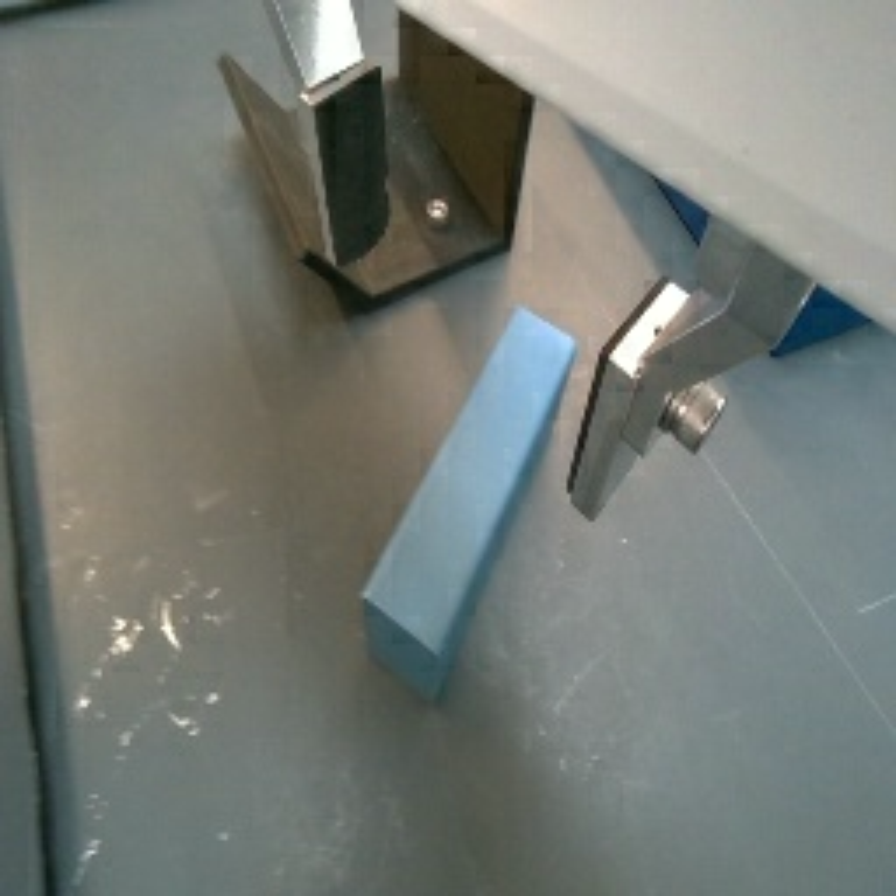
> How wide is the bar at pixel (474,502) where the fingers would close on it?
a. 3.8cm
b. 2.7cm
b
